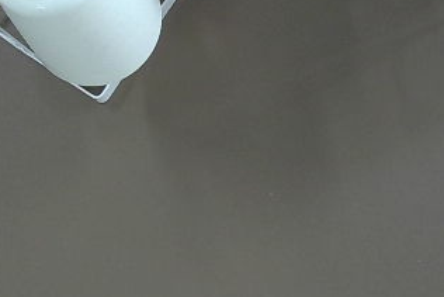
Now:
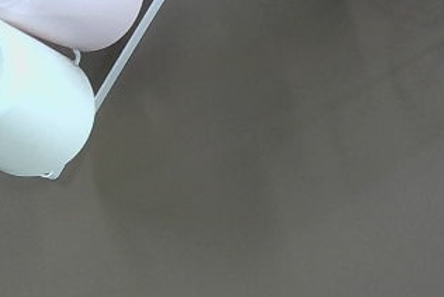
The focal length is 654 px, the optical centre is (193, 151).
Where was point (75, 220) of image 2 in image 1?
[121, 145]
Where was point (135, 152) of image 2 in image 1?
[188, 80]
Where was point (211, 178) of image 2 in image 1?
[265, 111]
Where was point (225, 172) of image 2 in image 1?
[280, 106]
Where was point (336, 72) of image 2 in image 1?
[402, 11]
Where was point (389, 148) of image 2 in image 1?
out of view
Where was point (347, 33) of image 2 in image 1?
out of view
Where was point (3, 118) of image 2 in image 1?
[80, 8]
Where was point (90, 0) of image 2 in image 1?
out of view
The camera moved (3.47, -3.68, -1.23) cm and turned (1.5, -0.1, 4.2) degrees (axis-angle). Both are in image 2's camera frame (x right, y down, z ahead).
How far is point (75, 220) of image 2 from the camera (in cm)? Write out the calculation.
In image 1: (121, 145)
Lens distortion: small
Corrected for the turn = (121, 145) rotated by (-1.5, 0.1, -4.2) degrees = (123, 167)
Disparity in y = 167 - 220 = -53 px
Pixels from centre = 167 - 151 = 16 px
Depth = (focal length * move down - pixels from centre * move ahead) / disparity = (654 * (-3.68) - 16 * (-1.23)) / (-53) = (-2406.72 - (-19.68)) / (-53) = -2387.04 / (-53) = 45.0 cm
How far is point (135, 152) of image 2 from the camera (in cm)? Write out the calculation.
In image 1: (188, 80)
Lens distortion: small
Corrected for the turn = (188, 80) rotated by (-1.5, 0.1, -4.2) degrees = (185, 98)
Disparity in y = 98 - 152 = -54 px
Pixels from centre = 98 - 151 = -53 px
Depth = (focal length * move down - pixels from centre * move ahead) / disparity = (654 * (-3.68) - (-53) * (-1.23)) / (-54) = (-2406.72 - 65.19) / (-54) = -2471.91 / (-54) = 45.8 cm
